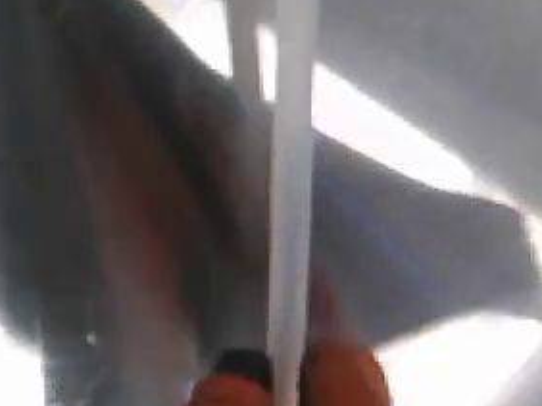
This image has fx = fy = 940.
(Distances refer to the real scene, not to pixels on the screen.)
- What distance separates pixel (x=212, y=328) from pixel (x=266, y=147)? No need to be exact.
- ~3 cm
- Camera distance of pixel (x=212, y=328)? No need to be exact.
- ~14 cm
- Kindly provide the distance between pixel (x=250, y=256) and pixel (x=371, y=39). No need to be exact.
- ~4 cm
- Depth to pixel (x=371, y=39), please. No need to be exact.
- ~13 cm
